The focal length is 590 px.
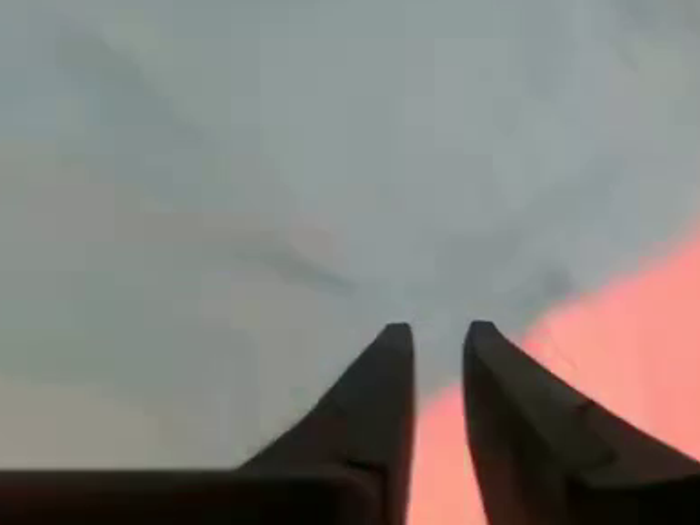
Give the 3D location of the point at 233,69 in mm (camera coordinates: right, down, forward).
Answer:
(-32, -54, 164)

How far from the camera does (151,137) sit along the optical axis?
0.550ft

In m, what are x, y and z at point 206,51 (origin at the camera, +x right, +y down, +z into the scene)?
(-0.039, -0.058, 0.162)

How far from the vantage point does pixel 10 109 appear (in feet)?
0.540

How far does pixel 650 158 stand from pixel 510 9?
6.3 centimetres

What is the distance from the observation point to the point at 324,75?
165mm

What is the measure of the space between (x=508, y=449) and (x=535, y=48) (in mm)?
123

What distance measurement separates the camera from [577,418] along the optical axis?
0.223ft

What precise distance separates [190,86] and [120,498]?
0.147m

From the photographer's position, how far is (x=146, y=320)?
0.598ft

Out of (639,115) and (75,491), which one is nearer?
(75,491)

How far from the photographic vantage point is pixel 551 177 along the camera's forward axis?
0.175 metres

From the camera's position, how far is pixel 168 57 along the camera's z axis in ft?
0.532

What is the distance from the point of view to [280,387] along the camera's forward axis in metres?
0.190

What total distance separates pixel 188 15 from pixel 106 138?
41mm

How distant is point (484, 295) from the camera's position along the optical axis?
0.608 feet

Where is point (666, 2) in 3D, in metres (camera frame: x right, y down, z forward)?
(0.092, -0.075, 0.162)

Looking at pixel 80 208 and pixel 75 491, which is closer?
pixel 75 491

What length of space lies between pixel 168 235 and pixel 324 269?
0.047 m

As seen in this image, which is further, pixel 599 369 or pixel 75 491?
pixel 599 369

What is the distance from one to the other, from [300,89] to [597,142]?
0.090 m
